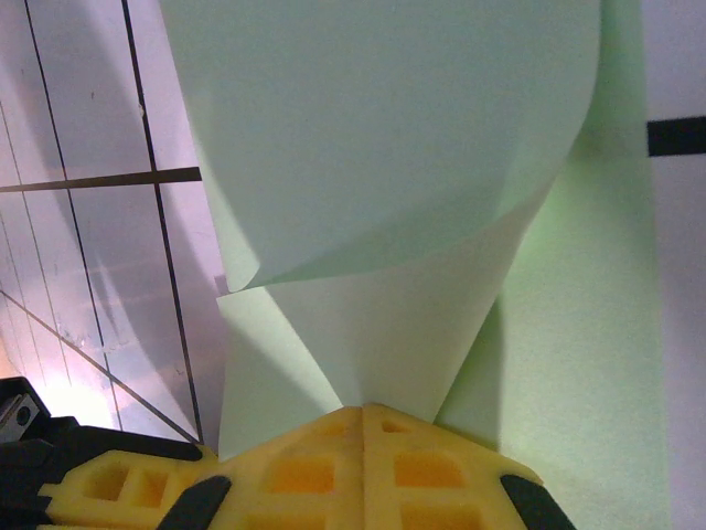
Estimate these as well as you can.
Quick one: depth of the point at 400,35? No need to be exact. About 7 centimetres.
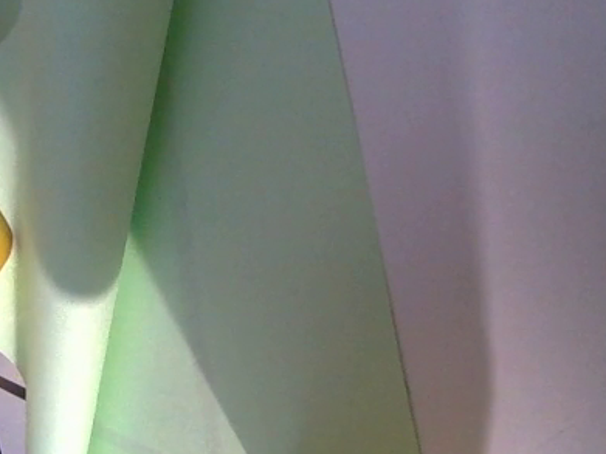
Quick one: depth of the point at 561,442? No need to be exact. About 6 centimetres.
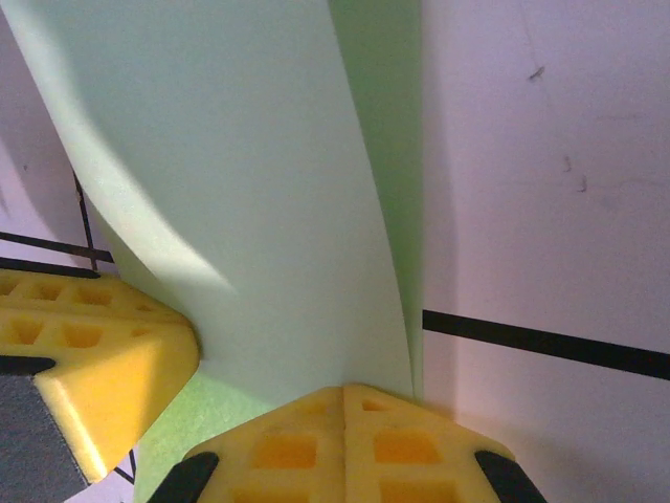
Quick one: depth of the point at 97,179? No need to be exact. About 13 centimetres.
